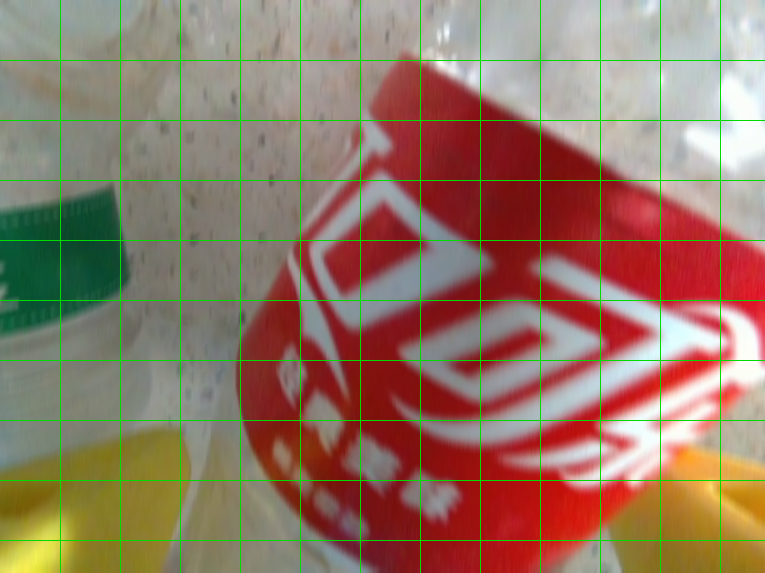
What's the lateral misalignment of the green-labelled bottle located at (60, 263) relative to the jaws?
Left 53 mm.
